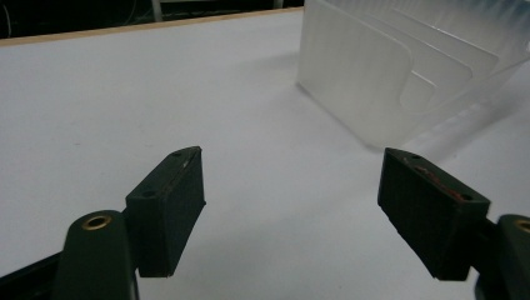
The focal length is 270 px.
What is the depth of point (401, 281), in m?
0.16
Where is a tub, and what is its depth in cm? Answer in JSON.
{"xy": [400, 75], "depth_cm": 18.4}
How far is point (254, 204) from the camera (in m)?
0.19
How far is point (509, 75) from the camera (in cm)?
26.5
